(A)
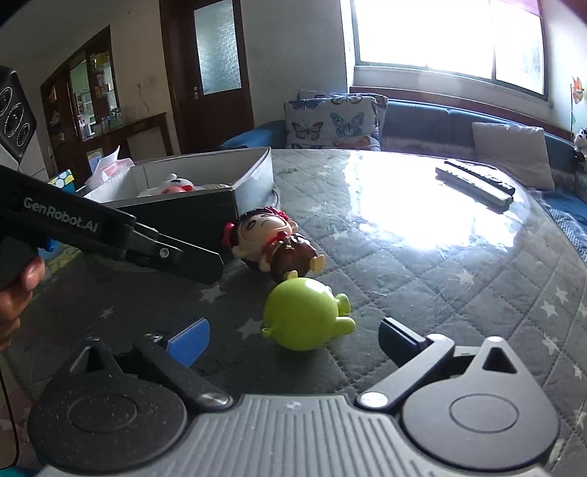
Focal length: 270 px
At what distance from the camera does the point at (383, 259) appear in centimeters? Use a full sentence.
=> The distance between the camera and the point at (383, 259) comes out to 26.5 cm.
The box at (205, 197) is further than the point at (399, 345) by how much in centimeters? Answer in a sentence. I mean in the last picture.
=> Behind the point at (399, 345), at a greater camera distance, sits the box at (205, 197), by 15.9 cm.
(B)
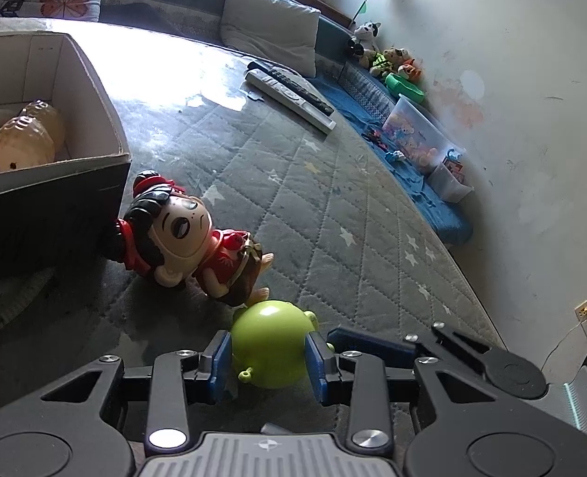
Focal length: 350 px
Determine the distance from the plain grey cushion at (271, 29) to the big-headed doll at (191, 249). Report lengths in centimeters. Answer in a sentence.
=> The straight-line distance between the plain grey cushion at (271, 29) and the big-headed doll at (191, 249) is 190.9 cm.
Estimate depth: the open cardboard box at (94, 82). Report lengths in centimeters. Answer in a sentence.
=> Measured from the camera, the open cardboard box at (94, 82) is 17.9 cm away.
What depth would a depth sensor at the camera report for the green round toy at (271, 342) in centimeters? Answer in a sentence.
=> The distance between the camera and the green round toy at (271, 342) comes out to 15.5 cm.
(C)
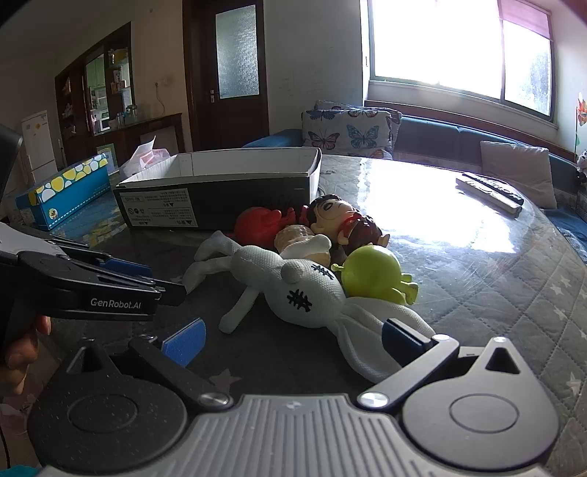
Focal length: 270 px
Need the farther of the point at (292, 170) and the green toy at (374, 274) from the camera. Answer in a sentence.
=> Comparing the green toy at (374, 274) and the point at (292, 170), the more distant object is the point at (292, 170).
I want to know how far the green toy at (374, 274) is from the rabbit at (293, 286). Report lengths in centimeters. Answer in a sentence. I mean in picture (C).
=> The straight-line distance between the green toy at (374, 274) and the rabbit at (293, 286) is 6.1 cm.
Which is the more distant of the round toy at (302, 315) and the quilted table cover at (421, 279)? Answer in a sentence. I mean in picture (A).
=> Of the round toy at (302, 315) and the quilted table cover at (421, 279), the more remote from the camera is the quilted table cover.
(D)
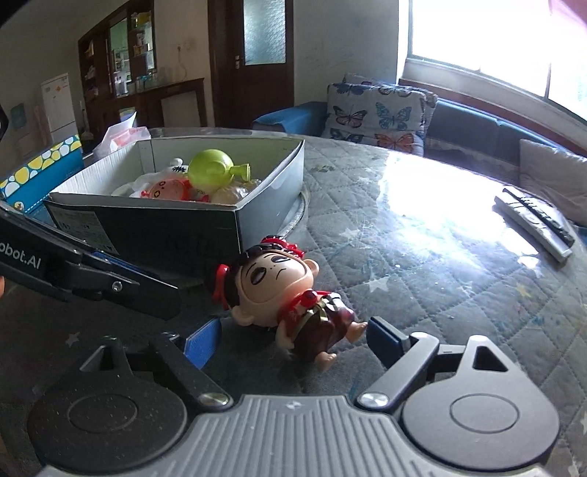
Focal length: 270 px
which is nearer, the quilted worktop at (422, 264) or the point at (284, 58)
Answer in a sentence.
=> Measured from the camera, the closer of the quilted worktop at (422, 264) and the point at (284, 58) is the quilted worktop at (422, 264).
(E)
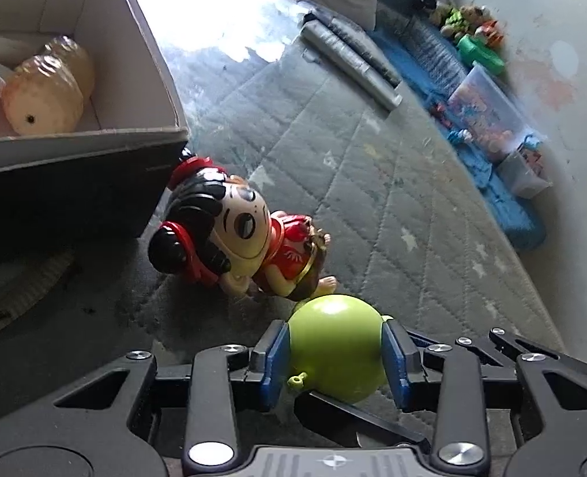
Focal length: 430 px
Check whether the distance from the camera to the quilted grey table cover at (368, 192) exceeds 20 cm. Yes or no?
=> yes
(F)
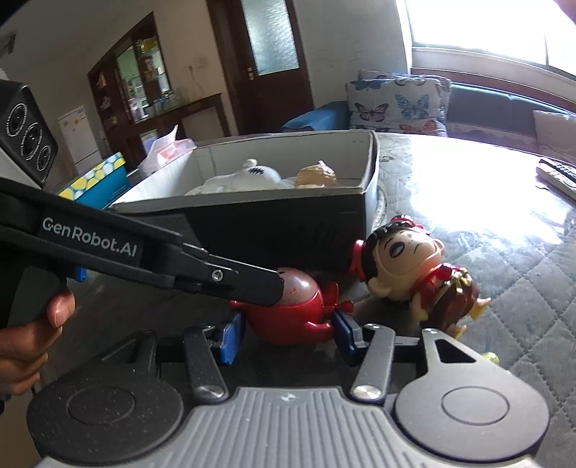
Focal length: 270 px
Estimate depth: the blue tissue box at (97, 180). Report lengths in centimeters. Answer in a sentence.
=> The blue tissue box at (97, 180) lies at roughly 44.0 cm from the camera.
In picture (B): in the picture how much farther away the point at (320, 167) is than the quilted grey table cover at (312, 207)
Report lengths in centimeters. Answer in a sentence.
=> How much farther the point at (320, 167) is than the quilted grey table cover at (312, 207) from the camera: 7.3 cm.
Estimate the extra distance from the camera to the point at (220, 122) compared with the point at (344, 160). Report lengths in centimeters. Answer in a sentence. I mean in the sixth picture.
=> Measured from the camera, the point at (220, 122) sits behind the point at (344, 160) by 212.9 cm.
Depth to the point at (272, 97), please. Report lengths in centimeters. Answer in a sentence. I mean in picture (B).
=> Along the camera's viewing axis, the point at (272, 97) is 50.4 cm out.
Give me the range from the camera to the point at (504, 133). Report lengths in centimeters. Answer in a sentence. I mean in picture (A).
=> Along the camera's viewing axis, the point at (504, 133) is 126.0 cm out.
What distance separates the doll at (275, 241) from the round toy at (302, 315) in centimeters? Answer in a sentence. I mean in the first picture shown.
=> A straight line from the doll at (275, 241) to the round toy at (302, 315) would be 8.4 cm long.
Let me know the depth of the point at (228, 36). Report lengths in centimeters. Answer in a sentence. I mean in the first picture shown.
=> The distance from the camera to the point at (228, 36) is 192.8 cm.
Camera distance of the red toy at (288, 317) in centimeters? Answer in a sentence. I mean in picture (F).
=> In camera coordinates, the red toy at (288, 317) has a depth of 13.0 cm.
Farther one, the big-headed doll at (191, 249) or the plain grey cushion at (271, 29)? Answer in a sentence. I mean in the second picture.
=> Out of the big-headed doll at (191, 249) and the plain grey cushion at (271, 29), the one further from the camera is the plain grey cushion.
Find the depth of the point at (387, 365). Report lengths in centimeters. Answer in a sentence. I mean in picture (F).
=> The distance from the camera to the point at (387, 365) is 6.7 cm.
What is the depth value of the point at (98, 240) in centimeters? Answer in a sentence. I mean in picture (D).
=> The point at (98, 240) lies at roughly 23.4 cm from the camera.
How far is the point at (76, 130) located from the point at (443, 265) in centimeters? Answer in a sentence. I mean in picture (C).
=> Measured in 3D, the distance from the point at (76, 130) to the point at (443, 265) is 506.8 cm.
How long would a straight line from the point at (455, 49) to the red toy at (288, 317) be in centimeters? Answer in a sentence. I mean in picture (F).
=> The distance from the point at (455, 49) to the red toy at (288, 317) is 267.1 cm.
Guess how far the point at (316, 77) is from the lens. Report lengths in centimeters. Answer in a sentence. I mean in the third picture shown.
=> The point at (316, 77) has a depth from the camera of 180.5 cm.
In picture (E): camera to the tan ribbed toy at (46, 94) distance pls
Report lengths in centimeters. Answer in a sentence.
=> Measured from the camera, the tan ribbed toy at (46, 94) is 17.2 cm away.
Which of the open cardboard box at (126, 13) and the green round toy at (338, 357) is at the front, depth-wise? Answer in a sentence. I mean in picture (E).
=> Comparing the open cardboard box at (126, 13) with the green round toy at (338, 357), the nearer to the camera is the green round toy.
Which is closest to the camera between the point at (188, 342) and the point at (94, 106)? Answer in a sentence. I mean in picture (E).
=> Of the point at (188, 342) and the point at (94, 106), the lower depth value goes to the point at (188, 342).
